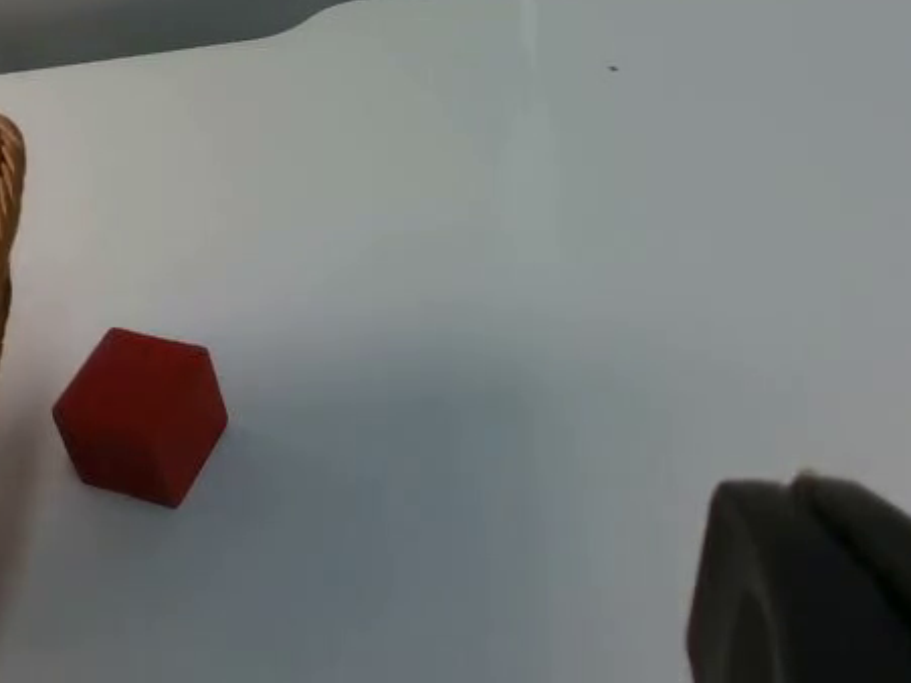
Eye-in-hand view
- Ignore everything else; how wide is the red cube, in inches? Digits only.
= 2.7
